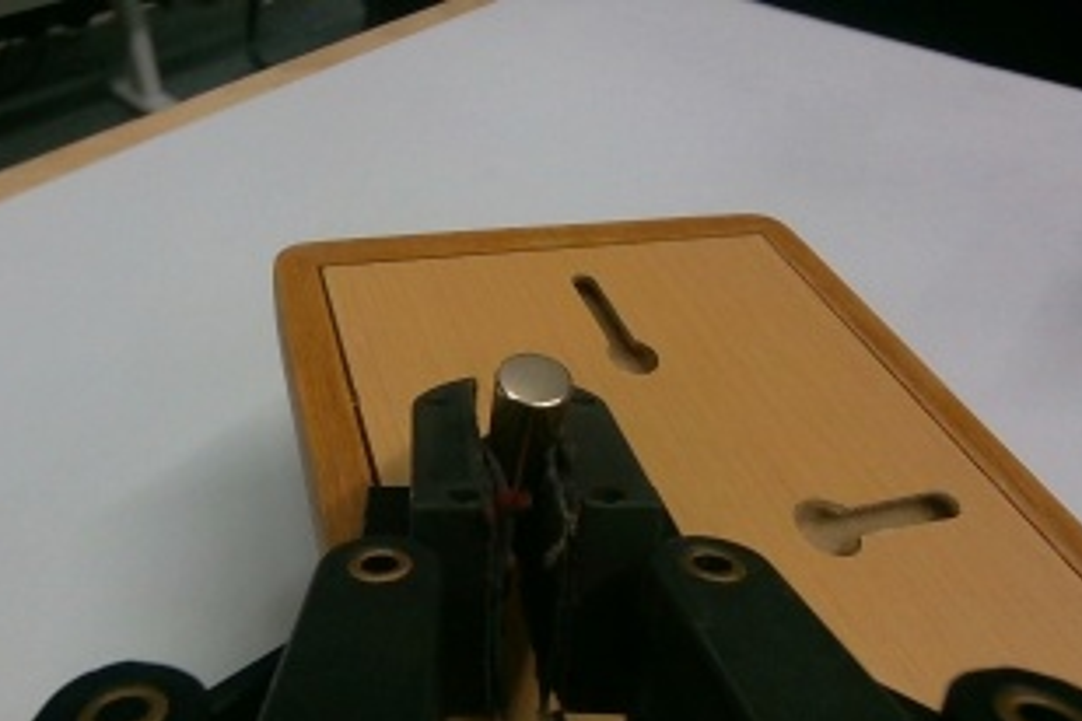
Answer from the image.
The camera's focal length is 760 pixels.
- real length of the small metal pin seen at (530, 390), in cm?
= 1.6
